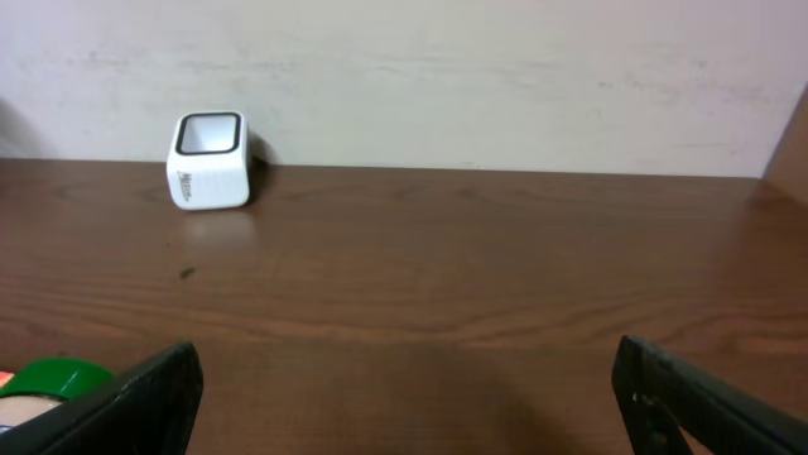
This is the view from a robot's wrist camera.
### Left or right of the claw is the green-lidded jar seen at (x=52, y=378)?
left

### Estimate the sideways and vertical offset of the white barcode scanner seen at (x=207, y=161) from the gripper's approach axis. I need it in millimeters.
left by 223 mm, down by 56 mm

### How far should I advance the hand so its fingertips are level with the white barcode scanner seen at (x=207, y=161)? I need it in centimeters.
38.3 cm

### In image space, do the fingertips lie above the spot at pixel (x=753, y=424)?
yes

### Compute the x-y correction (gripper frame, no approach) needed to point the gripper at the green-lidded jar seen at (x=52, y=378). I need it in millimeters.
left by 180 mm, down by 88 mm

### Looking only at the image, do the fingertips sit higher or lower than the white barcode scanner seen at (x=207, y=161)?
lower

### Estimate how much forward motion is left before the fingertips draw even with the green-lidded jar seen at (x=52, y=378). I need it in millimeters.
85 mm

